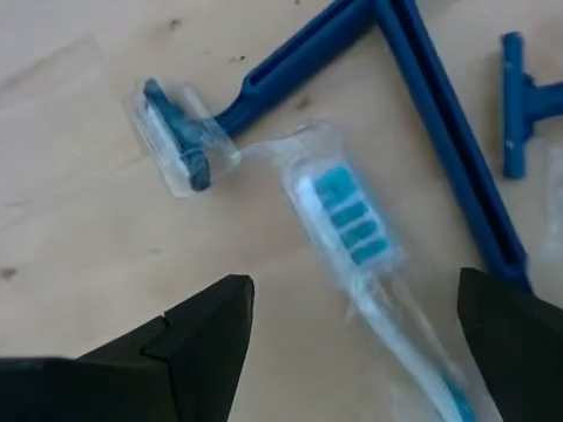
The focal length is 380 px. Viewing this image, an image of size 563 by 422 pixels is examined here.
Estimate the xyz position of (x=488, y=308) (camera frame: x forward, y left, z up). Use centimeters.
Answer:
(8.4, -4.8, -2.3)

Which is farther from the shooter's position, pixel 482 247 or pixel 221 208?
pixel 221 208

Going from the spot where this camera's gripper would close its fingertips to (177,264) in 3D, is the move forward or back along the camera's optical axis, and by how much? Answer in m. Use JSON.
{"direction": "forward", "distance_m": 0.019}

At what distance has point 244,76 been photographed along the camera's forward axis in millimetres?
126

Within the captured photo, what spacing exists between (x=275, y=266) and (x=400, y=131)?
5.8cm

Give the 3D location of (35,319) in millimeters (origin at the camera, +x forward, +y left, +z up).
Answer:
(135, 82, -36)

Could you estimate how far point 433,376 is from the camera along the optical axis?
11.0cm

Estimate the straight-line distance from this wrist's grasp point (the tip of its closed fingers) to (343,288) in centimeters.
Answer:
1.0

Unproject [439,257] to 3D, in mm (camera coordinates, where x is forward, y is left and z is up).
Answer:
(112, -48, -14)

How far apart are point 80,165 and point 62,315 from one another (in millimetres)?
51

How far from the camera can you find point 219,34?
128 mm

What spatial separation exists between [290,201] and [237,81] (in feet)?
0.141

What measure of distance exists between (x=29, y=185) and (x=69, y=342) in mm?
55

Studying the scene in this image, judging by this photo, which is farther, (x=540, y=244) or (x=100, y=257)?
(x=100, y=257)

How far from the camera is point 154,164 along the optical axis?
13.0 centimetres

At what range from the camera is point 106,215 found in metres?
0.132

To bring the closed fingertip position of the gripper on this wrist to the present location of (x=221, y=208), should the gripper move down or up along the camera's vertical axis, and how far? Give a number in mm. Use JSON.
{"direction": "up", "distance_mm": 21}

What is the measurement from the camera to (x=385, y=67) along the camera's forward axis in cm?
11.8

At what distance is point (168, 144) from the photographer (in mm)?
115

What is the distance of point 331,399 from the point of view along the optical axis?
4.55 inches

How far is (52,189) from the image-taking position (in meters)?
0.136

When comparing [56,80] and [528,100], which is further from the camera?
[56,80]

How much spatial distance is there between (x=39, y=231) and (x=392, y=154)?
0.121 meters

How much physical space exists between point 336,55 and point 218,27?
0.133 ft

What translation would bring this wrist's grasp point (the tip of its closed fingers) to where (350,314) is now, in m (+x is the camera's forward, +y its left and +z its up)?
(0.008, 0.000, -0.012)
